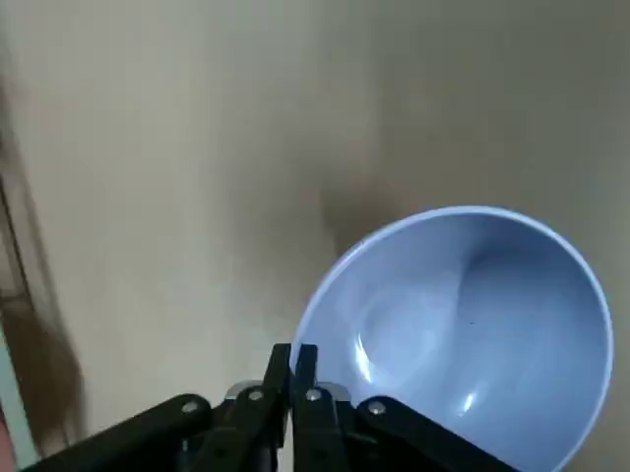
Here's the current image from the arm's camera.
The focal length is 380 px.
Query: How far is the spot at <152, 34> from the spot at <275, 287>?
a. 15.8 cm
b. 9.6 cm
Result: a
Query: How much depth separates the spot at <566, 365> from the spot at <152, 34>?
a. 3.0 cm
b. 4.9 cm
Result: b
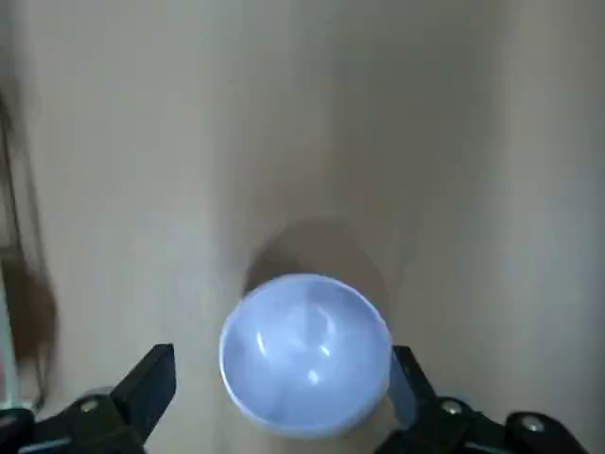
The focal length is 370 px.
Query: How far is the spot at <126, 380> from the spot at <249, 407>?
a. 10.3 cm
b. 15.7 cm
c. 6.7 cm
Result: b
